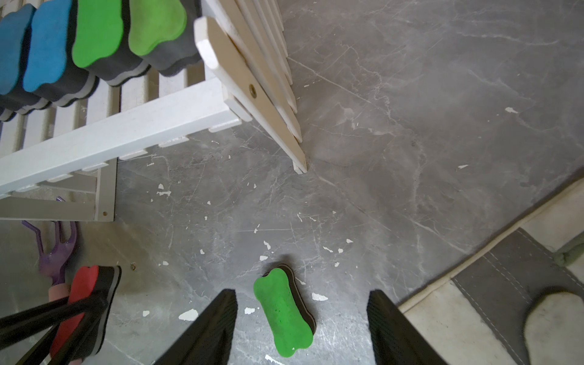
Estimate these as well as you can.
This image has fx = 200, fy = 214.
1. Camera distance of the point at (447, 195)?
roughly 19.9 centimetres
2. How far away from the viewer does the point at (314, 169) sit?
roughly 23.5 centimetres
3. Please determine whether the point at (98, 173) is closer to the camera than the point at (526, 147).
no
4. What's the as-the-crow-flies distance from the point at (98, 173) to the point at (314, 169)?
roughly 30.4 centimetres
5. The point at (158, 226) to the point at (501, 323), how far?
roughly 37.1 centimetres
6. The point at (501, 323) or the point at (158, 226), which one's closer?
the point at (501, 323)
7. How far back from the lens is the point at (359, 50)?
roughly 24.8 centimetres
